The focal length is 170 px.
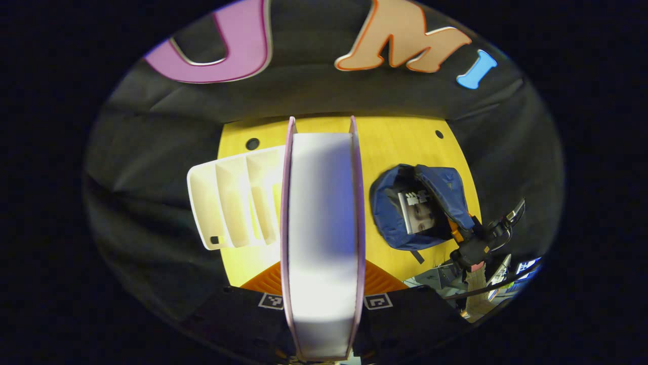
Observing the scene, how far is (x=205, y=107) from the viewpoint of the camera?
305mm

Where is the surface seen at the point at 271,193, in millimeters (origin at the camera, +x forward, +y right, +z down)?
(487, -167, 29)

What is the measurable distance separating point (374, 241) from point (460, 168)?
555 mm

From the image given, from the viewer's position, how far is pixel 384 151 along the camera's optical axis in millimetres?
550

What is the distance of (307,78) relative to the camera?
292 millimetres

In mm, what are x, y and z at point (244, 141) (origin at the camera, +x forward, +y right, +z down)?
(533, -300, -184)

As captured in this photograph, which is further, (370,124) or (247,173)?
(370,124)

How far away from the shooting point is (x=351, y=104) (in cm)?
44.1

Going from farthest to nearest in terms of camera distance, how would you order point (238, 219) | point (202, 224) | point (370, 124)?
point (370, 124)
point (238, 219)
point (202, 224)

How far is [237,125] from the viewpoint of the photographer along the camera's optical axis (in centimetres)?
54.3

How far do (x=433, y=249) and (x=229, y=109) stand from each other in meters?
0.867

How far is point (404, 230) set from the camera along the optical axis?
45.6 cm

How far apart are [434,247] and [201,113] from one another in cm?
93.7

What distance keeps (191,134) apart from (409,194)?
0.779 meters

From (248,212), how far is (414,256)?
590 mm

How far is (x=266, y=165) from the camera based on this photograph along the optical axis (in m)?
0.386

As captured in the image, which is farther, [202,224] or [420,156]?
[420,156]

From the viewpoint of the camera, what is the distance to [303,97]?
382 millimetres

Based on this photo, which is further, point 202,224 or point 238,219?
point 238,219

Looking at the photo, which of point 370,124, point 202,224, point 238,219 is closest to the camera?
point 202,224

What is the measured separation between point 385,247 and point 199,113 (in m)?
0.744

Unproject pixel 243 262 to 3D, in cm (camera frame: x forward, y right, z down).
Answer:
(42.1, -26.3, 28.4)

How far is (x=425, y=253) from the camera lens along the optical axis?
18.10 inches
